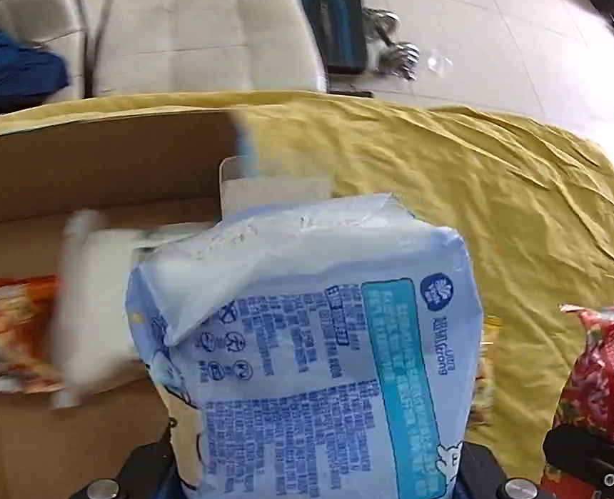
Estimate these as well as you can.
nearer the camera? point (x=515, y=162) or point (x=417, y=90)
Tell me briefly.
The nearer one is point (x=515, y=162).
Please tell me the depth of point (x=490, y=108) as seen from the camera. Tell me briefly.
136 centimeters, roughly.
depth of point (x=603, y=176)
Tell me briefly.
Close to 42 centimeters.
